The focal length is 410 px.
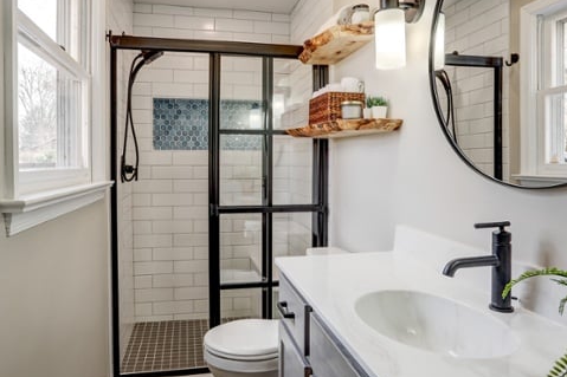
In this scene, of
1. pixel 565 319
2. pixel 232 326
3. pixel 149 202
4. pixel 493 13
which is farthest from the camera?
pixel 149 202

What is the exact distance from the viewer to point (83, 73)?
1798mm

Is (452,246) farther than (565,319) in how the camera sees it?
Yes

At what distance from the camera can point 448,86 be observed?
1341 mm

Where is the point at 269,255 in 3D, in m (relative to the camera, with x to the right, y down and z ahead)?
(-0.09, 0.41, 2.56)

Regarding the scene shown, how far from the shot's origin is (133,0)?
3136 mm

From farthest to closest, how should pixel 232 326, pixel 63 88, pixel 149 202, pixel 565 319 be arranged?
1. pixel 149 202
2. pixel 232 326
3. pixel 63 88
4. pixel 565 319

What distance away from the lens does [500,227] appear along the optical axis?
105 cm

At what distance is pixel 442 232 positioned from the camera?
1.42 meters

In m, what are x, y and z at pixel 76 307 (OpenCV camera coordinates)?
(-0.81, 0.47, 1.62)

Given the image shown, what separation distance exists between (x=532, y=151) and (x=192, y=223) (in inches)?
107

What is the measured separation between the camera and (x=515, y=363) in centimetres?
78

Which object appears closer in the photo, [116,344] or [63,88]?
[63,88]

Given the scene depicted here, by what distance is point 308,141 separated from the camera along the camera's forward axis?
2562mm

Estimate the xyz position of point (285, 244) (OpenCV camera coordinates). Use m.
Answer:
(0.01, 0.35, 2.60)

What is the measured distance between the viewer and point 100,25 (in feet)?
6.44

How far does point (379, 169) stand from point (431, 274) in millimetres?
624

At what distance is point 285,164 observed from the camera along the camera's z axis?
8.38ft

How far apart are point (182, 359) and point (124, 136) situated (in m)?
1.46

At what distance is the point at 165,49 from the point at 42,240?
4.85 ft

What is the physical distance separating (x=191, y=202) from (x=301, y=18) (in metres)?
1.69

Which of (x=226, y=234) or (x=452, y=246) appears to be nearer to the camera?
(x=452, y=246)

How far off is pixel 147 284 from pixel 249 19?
2.31m
